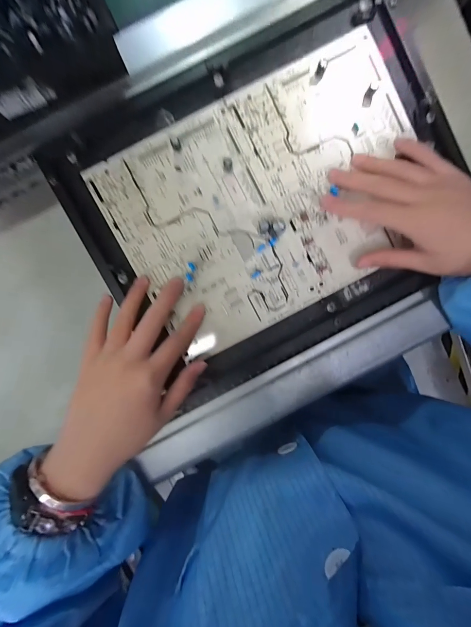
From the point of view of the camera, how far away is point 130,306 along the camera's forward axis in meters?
0.239

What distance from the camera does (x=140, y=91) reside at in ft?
0.812

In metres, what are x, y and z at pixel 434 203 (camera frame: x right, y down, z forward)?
(0.160, -0.088, 0.214)

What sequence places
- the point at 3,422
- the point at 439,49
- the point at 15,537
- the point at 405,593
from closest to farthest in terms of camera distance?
the point at 405,593 → the point at 15,537 → the point at 439,49 → the point at 3,422

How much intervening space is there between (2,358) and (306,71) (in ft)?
1.921

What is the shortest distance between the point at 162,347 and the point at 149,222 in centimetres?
11.6

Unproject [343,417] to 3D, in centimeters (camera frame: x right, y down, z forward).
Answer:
(11.8, 11.4, 29.0)

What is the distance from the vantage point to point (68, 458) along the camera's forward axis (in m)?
0.202

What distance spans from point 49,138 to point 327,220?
0.249 meters

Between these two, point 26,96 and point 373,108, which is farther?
point 373,108

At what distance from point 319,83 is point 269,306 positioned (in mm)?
206

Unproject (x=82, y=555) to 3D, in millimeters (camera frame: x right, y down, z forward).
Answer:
(-109, 174, 199)

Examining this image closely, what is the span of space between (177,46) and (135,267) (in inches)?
7.68

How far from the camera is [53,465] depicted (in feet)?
0.660

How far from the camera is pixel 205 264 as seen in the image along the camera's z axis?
25.7 cm

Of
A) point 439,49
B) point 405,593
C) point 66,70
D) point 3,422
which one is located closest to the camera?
point 405,593

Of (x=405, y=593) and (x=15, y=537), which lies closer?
(x=405, y=593)

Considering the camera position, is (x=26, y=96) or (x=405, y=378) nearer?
(x=26, y=96)

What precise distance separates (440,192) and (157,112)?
0.249 m

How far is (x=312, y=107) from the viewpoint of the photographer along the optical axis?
251 mm

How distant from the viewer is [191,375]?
234 millimetres

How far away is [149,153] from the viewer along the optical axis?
0.255 meters

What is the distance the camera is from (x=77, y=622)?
215mm
